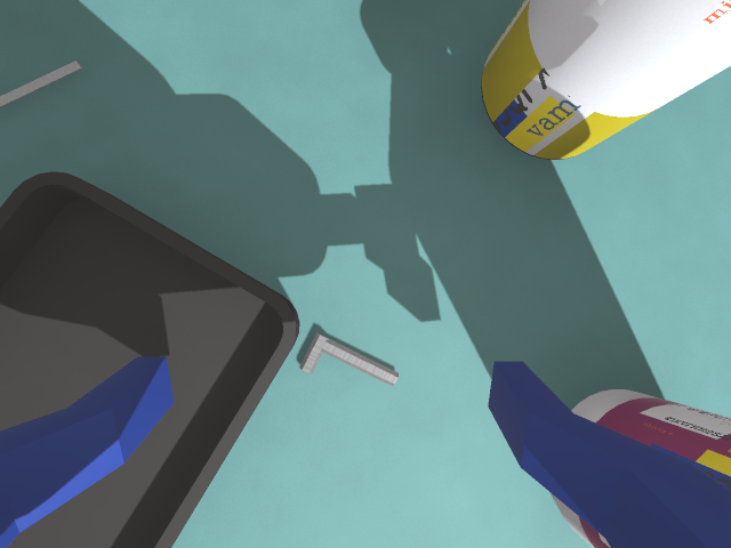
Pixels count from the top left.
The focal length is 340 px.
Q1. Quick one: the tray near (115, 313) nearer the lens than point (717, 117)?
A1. Yes.

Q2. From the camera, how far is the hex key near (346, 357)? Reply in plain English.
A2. The hex key near (346, 357) sits about 14.0cm away.

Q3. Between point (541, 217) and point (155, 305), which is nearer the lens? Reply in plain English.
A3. Point (155, 305) is closer to the camera.

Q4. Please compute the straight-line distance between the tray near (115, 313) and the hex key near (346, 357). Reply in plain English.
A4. It comes to 9.1cm.

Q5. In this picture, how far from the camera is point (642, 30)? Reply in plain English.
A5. Estimated at 9.3cm.

